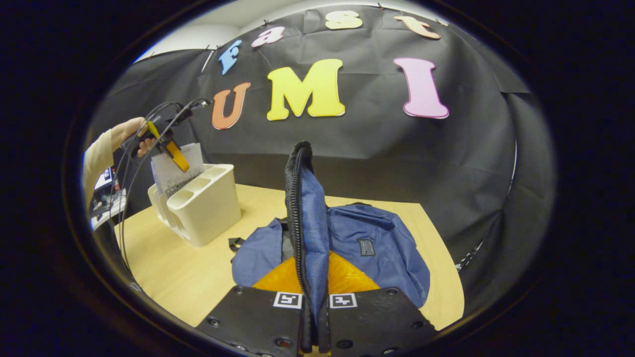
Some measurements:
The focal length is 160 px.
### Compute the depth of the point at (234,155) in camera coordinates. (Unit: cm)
I'd estimate 82.8 cm.

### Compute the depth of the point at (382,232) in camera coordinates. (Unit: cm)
I'd estimate 35.9 cm.

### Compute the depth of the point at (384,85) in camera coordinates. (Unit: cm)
I'd estimate 46.3 cm.

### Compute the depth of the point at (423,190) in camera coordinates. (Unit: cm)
I'd estimate 55.9 cm.

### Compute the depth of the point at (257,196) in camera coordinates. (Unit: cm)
I'd estimate 71.5 cm.

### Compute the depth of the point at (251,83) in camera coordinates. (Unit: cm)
I'd estimate 66.3 cm.

